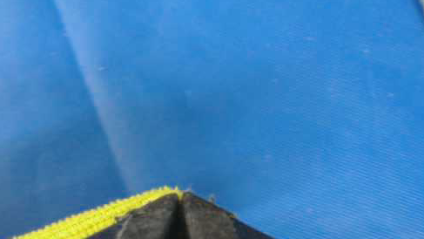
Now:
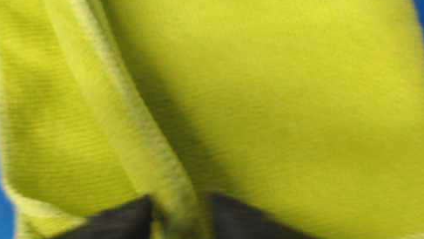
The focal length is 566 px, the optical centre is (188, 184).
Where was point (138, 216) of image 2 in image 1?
on the gripper
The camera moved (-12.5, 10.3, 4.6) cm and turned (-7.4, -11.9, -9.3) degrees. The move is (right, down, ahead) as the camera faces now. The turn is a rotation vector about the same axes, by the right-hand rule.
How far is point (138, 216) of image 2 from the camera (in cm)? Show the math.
In image 1: it moves with the camera, so can't triangulate
Depth by eye ≈ 13.0 cm
